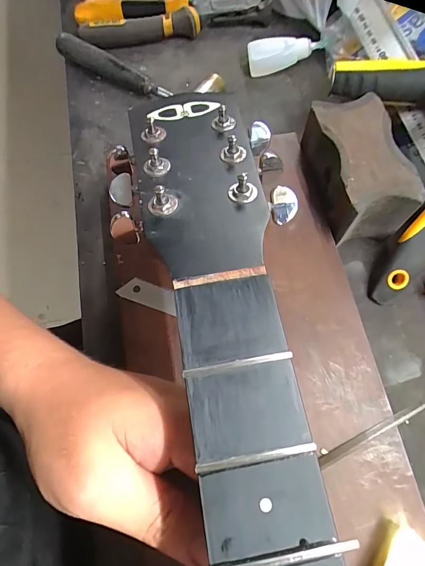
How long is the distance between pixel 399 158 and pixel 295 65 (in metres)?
0.181

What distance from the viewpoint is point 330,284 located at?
0.905ft

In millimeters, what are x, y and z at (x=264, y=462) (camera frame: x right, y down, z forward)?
(19, 66, 131)

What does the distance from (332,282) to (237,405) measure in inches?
6.63

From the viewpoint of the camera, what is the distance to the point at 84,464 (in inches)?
5.96

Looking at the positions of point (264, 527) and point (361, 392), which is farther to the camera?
point (361, 392)

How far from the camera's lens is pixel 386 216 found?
27.6 cm

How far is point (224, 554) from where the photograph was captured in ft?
0.401

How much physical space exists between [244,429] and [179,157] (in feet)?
0.507

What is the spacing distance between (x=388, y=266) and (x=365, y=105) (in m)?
0.128

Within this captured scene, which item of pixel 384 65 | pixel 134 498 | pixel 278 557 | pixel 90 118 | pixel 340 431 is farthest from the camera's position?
pixel 90 118

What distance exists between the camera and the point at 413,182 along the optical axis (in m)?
0.254

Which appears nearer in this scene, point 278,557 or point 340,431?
point 278,557

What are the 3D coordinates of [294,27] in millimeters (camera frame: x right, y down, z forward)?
(91, -284, 396)

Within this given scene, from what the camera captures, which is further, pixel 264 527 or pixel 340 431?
pixel 340 431

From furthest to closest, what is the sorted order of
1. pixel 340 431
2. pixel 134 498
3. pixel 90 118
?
pixel 90 118
pixel 340 431
pixel 134 498

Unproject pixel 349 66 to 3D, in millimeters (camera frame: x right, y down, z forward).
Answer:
(109, -174, 286)

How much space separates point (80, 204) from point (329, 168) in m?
0.222

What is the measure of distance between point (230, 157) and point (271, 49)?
0.747 feet

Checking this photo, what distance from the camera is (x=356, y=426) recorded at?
0.772 ft

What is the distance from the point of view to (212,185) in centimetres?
19.6

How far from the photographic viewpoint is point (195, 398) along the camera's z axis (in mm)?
139

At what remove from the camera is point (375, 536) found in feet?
0.702
